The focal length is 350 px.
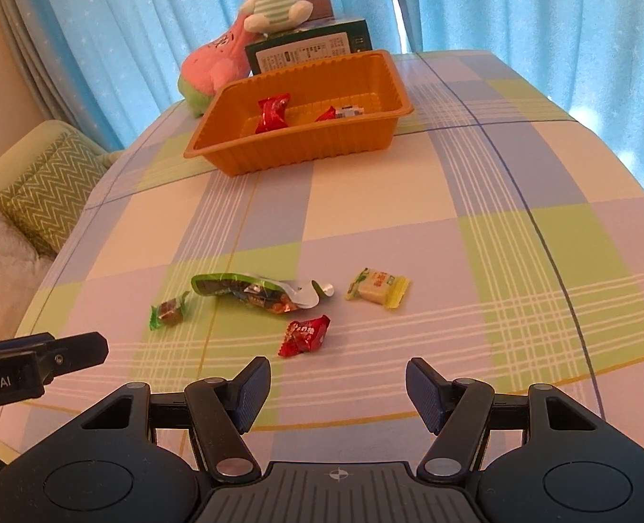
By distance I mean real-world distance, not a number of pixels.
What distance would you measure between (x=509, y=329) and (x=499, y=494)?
0.208 meters

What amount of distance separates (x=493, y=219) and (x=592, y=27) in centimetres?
74.2

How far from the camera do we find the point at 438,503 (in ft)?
0.146

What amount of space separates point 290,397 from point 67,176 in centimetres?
122.3

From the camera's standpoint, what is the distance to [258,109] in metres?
0.536

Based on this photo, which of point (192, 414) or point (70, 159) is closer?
point (192, 414)

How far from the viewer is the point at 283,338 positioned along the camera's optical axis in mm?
266

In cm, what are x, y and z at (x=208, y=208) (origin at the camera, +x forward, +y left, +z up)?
(41.4, 13.7, 6.5)

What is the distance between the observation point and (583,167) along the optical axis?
1.044 feet

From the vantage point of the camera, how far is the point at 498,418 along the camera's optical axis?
7.6 centimetres

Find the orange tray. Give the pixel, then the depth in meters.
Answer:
(291,151), 0.409 meters

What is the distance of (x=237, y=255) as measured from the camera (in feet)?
1.125

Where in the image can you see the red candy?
[304, 335]

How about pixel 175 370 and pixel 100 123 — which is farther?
pixel 100 123

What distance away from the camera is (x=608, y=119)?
65.3 cm

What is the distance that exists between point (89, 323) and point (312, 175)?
1.007 feet

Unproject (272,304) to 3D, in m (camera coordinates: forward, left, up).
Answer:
(0.270, 0.038, -0.033)

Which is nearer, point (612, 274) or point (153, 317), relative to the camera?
point (612, 274)

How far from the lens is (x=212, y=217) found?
39.9cm
